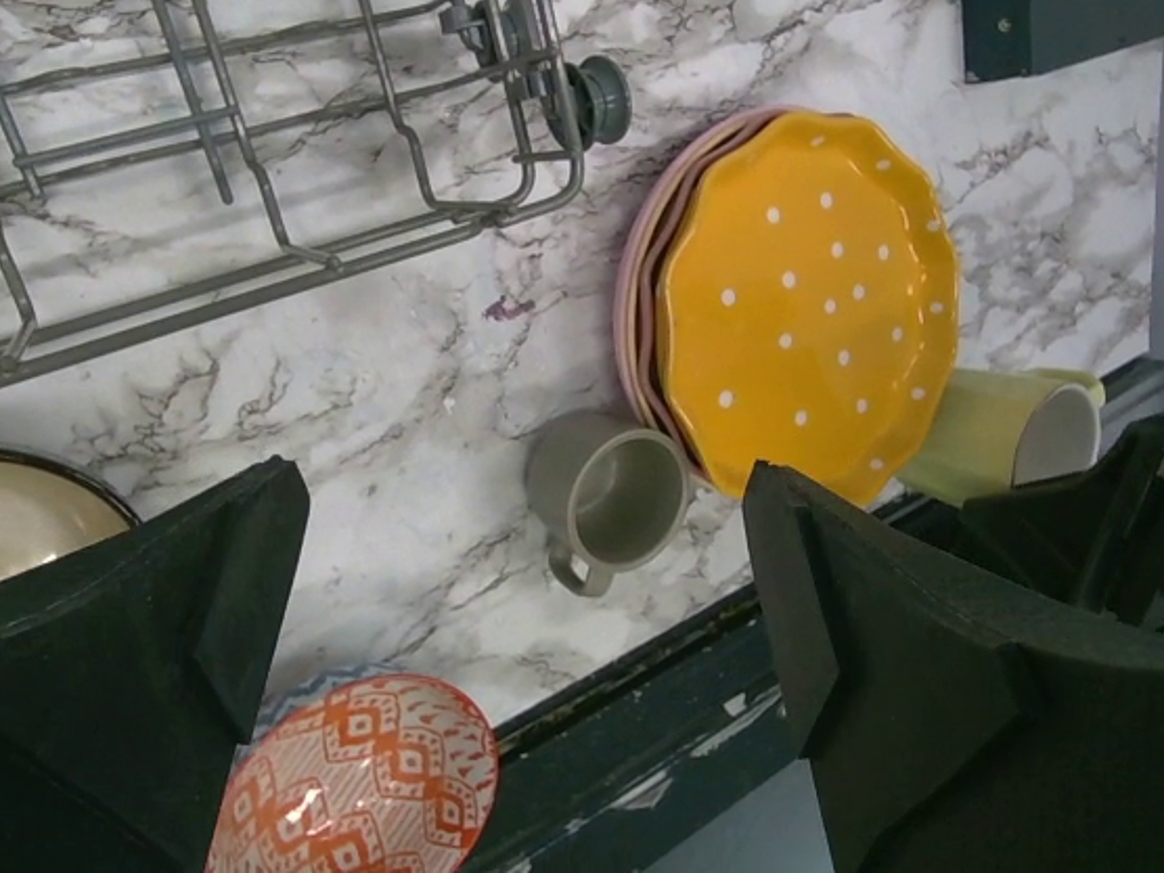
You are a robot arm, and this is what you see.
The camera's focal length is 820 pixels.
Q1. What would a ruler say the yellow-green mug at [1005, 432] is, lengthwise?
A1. Approx. 0.099 metres

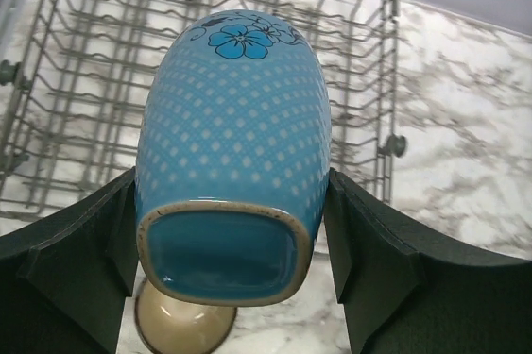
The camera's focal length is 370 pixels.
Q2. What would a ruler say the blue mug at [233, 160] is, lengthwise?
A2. Approx. 0.115 metres

